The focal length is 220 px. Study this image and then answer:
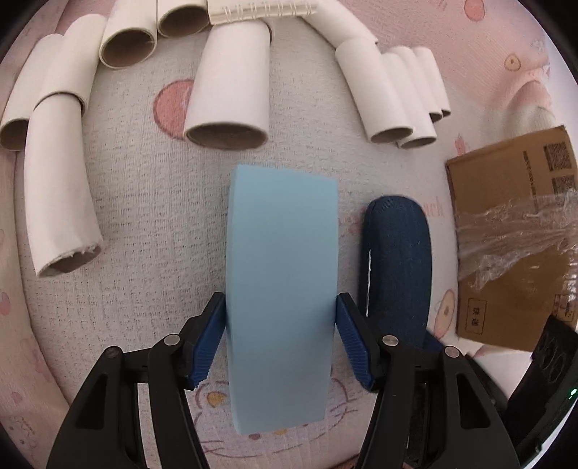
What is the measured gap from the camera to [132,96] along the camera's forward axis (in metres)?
0.101

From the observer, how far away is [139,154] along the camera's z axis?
10.6 centimetres

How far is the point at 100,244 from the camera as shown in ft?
0.289

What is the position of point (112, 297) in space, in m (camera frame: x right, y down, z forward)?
(-0.100, 0.033, 0.098)

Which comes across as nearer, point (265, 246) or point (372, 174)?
point (265, 246)

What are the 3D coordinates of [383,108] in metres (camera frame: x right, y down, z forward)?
(0.074, -0.100, 0.135)

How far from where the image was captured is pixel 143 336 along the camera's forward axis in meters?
0.103

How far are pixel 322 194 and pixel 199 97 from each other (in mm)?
82

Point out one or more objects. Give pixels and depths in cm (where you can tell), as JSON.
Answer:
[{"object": "light blue foam block", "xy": [280, 288], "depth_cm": 10.4}, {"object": "box", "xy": [505, 216]}]

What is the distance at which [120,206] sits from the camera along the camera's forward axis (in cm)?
10.2

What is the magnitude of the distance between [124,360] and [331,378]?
0.147 m

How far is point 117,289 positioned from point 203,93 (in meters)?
0.116

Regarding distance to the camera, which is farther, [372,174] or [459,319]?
[459,319]

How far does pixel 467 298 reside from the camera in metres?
0.209

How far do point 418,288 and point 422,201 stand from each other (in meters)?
0.103

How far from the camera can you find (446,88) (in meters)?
0.236

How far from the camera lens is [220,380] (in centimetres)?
11.8

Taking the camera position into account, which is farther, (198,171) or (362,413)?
(362,413)
